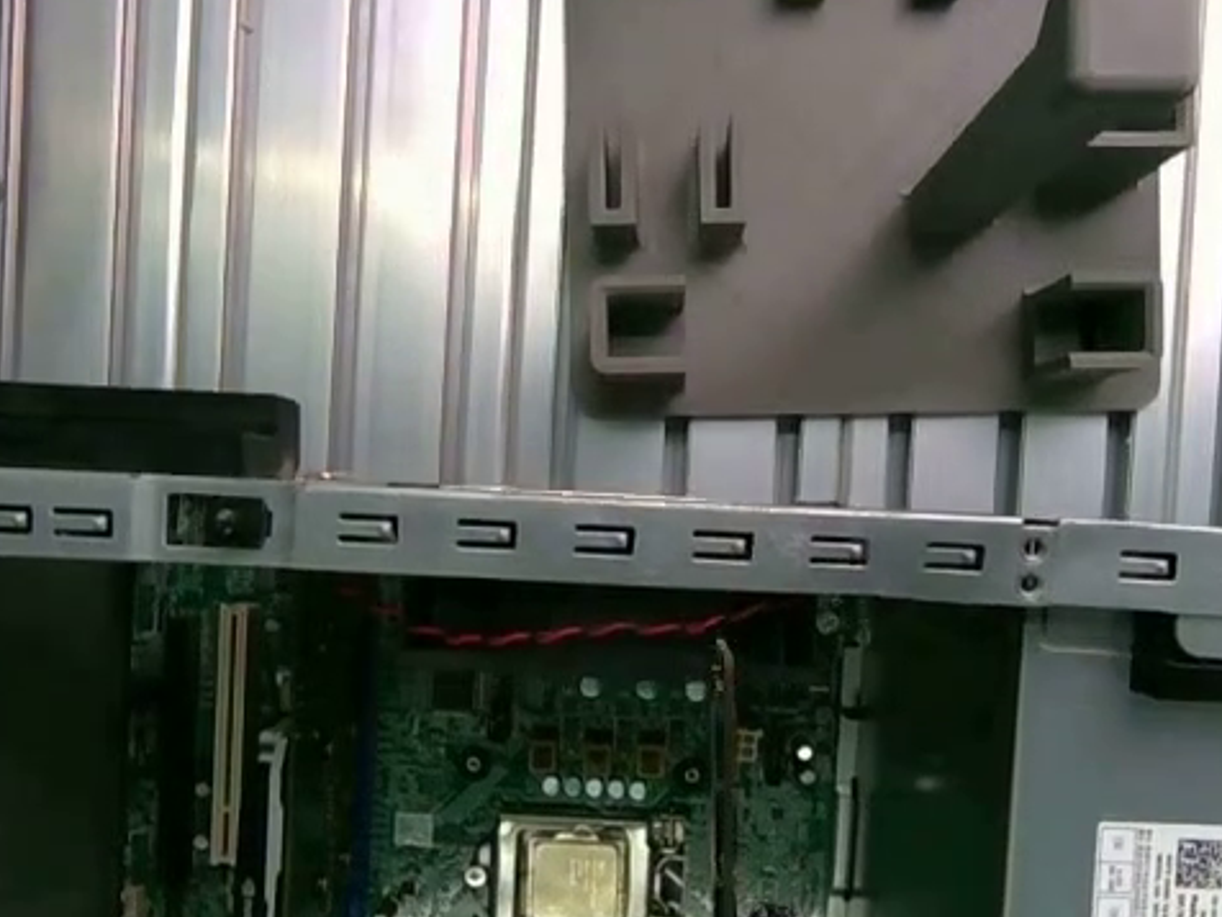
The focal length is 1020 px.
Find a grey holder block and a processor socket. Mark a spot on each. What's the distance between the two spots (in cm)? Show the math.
Grey holder block: at (1089, 324), depth: about 33.8 cm
Processor socket: at (571, 877), depth: about 34.5 cm
Gap across the image: about 25.5 cm
Depth gap = 34.5 - 33.8 = 0.7 cm
Straight-line distance = sqrt(gap across the image^2 + depth gap^2) = sqrt(25.5^2 + 0.7^2) = 25.5 cm
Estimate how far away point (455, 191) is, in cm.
35.4
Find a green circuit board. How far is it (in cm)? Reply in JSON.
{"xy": [435, 833], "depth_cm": 35.0}
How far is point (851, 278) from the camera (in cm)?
35.4
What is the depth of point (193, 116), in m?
0.351
